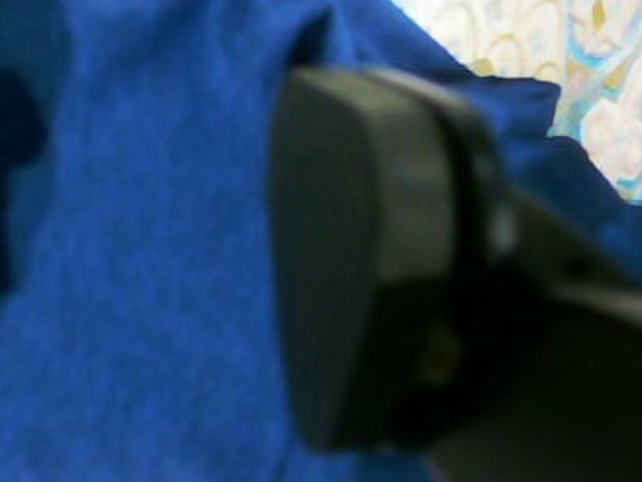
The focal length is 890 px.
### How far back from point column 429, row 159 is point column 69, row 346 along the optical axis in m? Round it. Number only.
0.10

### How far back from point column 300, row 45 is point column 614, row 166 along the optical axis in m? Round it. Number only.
0.26

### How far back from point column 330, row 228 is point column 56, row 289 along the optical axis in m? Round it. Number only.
0.09

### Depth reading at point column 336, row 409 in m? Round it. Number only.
0.09

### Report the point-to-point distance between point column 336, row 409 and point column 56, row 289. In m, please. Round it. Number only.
0.11

